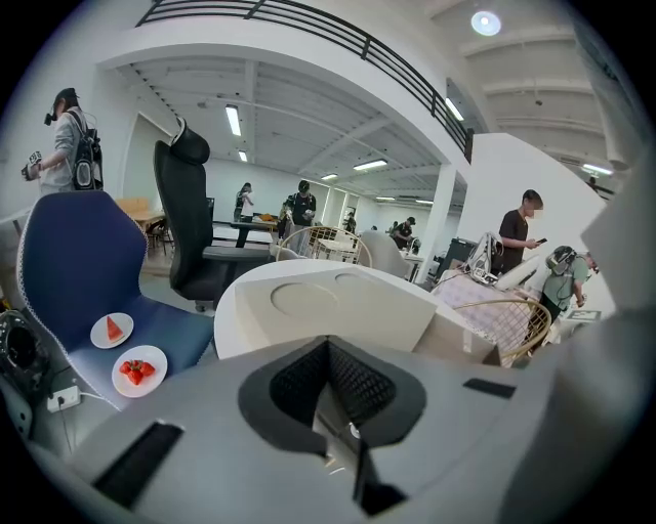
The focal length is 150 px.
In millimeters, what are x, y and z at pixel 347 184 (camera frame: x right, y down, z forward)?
(678, -2538, 4779)

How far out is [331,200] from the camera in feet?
16.164

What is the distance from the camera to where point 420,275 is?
2663 millimetres

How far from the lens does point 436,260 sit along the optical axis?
3395 millimetres

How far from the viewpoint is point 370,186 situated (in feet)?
15.510

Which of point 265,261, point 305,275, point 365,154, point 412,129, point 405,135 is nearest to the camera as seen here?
point 305,275

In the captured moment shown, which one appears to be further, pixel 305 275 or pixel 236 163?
pixel 236 163

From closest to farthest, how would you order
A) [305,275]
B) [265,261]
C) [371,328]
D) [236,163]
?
[371,328], [305,275], [265,261], [236,163]

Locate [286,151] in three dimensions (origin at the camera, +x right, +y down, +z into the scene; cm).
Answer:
(-121.7, -326.6, 396.7)

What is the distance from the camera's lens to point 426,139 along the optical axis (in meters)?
1.686

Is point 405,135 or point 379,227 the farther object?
point 379,227

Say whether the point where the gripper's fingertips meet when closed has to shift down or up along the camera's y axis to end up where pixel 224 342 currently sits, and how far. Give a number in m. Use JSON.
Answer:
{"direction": "down", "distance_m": 0.035}

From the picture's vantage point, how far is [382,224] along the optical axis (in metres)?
5.191

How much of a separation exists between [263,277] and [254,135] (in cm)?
436.6

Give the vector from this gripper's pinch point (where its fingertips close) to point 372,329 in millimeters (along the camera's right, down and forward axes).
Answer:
(37, 15, 34)

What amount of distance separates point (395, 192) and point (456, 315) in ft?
17.791

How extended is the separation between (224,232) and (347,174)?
4396 mm

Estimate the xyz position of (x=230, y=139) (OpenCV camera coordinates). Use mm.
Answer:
(-2706, -3398, 3217)

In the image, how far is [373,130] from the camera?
206.1 centimetres

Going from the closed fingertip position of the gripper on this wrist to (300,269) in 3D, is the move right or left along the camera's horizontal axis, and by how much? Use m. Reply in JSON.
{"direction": "left", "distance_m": 0.077}

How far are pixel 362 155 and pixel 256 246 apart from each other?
11.728 feet

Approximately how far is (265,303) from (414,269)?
116.0cm

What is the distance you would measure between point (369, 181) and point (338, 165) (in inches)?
43.79

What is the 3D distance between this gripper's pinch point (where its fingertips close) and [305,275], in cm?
14.0

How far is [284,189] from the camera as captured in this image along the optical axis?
17.053ft

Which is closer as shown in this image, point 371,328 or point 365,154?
point 371,328

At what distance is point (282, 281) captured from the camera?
204 mm
